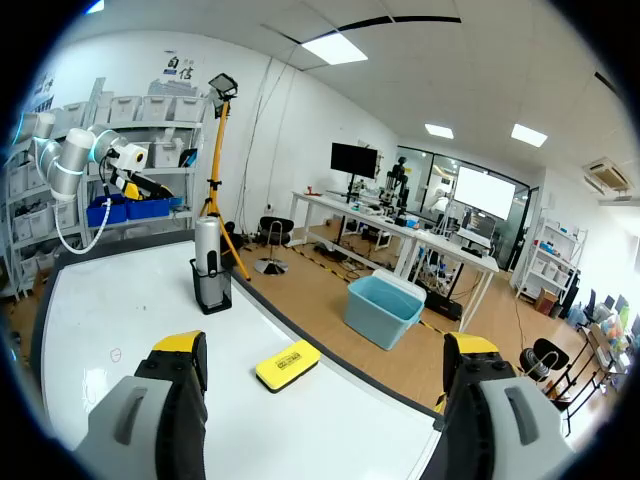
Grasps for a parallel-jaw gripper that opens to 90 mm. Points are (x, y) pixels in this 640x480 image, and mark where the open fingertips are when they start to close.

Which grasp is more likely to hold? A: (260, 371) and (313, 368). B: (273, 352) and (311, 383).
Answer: B

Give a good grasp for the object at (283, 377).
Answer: [[271, 353], [306, 388]]

